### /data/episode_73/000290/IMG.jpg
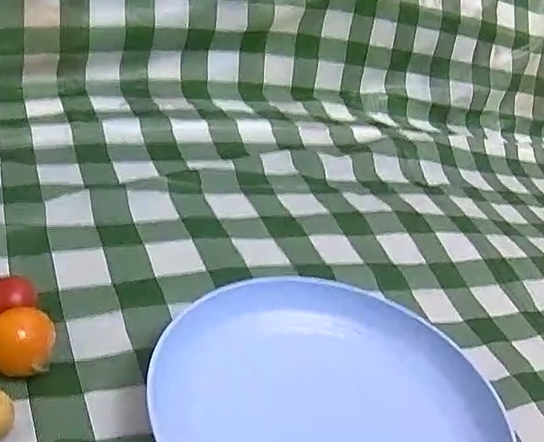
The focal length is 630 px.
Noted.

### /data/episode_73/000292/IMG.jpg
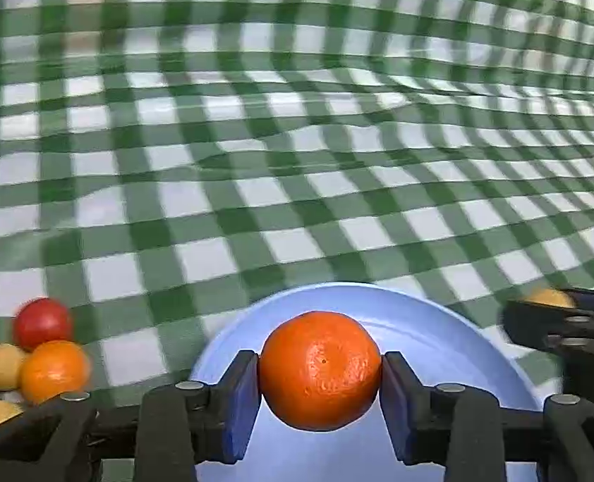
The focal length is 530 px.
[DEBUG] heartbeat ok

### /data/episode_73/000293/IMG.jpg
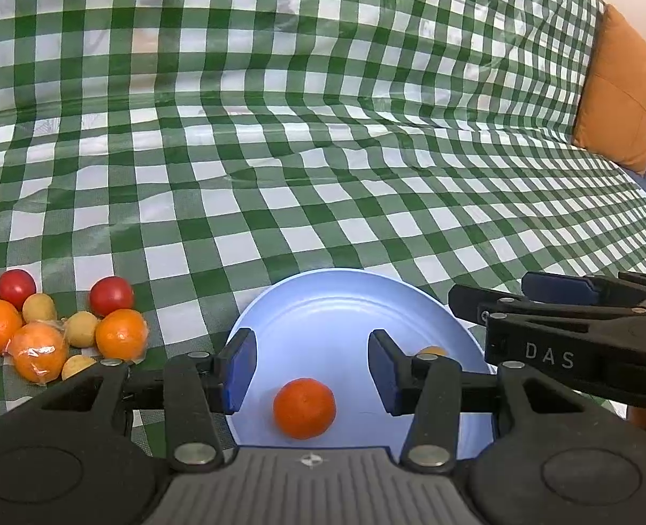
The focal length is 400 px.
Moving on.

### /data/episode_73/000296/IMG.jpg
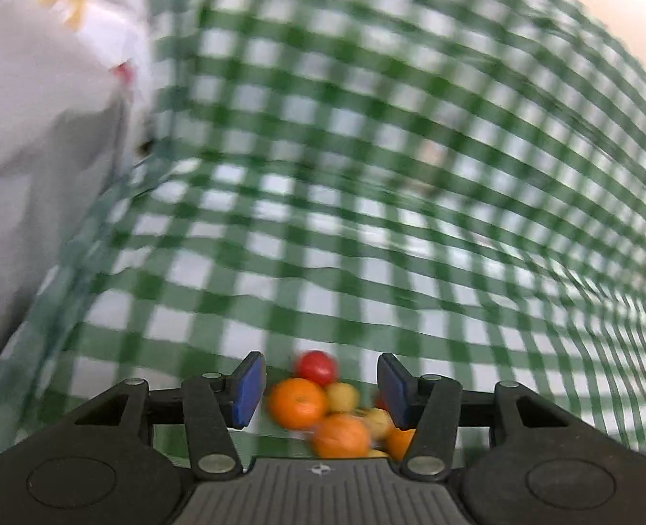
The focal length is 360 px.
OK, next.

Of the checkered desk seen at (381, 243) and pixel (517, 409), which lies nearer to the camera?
Pixel (517, 409) is nearer the lens.
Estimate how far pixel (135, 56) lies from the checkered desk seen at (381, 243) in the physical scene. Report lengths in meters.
~0.359 m
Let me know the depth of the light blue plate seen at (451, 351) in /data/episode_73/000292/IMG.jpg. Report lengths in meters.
0.313 m or so.
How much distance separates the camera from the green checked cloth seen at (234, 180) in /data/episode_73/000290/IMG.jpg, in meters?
The camera is 0.511 m from the green checked cloth seen at (234, 180) in /data/episode_73/000290/IMG.jpg.
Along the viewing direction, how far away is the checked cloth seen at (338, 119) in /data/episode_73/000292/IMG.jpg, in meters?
The depth is 0.495 m.
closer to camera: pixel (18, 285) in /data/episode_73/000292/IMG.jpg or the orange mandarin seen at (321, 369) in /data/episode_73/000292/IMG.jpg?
The orange mandarin seen at (321, 369) in /data/episode_73/000292/IMG.jpg is the nearer one.
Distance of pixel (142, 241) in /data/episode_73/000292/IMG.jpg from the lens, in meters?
Estimated at 0.338 m.
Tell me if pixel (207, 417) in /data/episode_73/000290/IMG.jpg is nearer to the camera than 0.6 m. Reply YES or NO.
YES
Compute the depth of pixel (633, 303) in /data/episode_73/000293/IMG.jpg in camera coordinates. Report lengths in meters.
I'd estimate 0.161 m.
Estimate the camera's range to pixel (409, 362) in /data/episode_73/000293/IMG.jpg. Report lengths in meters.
0.110 m.
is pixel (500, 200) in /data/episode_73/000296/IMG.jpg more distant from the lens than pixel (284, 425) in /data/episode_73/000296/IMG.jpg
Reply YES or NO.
YES
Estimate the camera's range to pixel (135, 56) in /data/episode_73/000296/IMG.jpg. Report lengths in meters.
Somewhere near 0.301 m.
